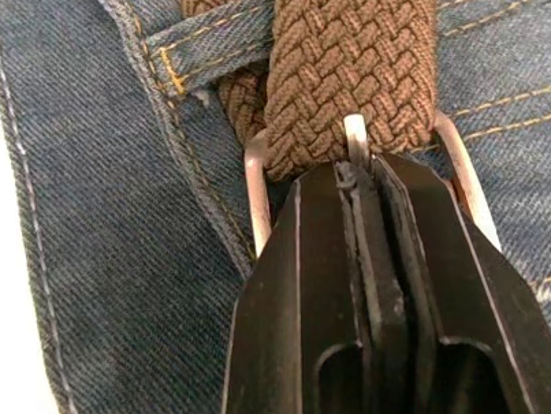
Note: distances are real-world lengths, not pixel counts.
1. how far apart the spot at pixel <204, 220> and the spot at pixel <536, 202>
65 millimetres
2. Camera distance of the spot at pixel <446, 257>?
64 millimetres
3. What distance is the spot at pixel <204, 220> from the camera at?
106 millimetres
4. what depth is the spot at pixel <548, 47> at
111 millimetres
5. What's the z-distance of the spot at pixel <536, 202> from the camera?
103 millimetres
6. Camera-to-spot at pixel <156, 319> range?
101 millimetres
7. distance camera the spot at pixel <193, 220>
106 millimetres
